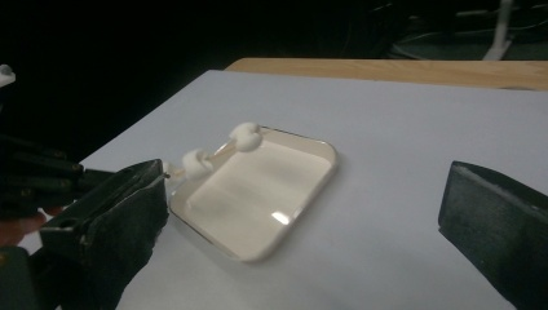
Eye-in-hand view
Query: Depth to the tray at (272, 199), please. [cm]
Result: 28.5 centimetres
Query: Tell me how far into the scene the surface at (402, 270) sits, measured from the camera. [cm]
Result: 19.7 centimetres
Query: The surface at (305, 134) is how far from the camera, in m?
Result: 0.350 metres
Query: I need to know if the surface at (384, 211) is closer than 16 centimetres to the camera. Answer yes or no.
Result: no
